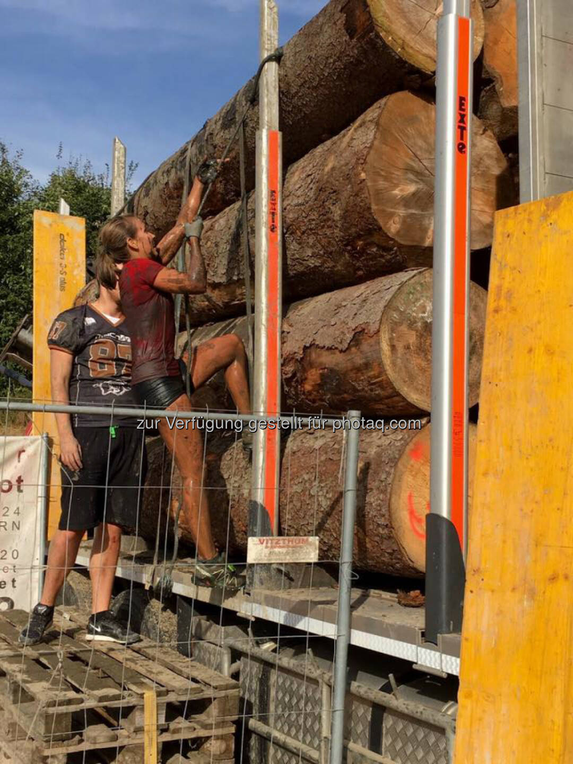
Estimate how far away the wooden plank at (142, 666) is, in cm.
409.4
